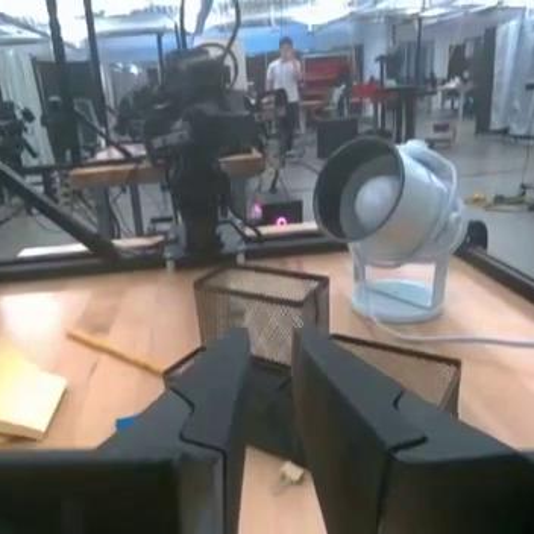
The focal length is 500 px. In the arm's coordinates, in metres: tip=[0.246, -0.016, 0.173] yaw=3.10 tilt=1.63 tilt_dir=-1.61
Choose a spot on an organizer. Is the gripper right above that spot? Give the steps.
Organizer: pixel (267, 310)
Spot straight below the gripper: below the picture
Gap right in the picture: about 0.011 m
Gap up in the picture: about 0.268 m
Picture right, in the arm's axes = (cos(yaw), sin(yaw)) = (cos(3.10), sin(3.10)) = (-0.999, 0.042)
Picture up, in the arm's axes = (-sin(yaw), cos(yaw)) = (-0.042, -0.999)
Move = gap right * picture right + gap up * picture up = 0.011 * (-0.999, 0.042) + 0.268 * (-0.042, -0.999) = (-0.022, -0.267) m
New position = tip + move = (0.246, -0.016) + (-0.022, -0.267) = (0.224, -0.283) m
Length of the move = sqrt((-0.022)^2 + (-0.267)^2) = 0.268 m
Lined up (within 0.02 m)? 0.268 >= 0.02, so no
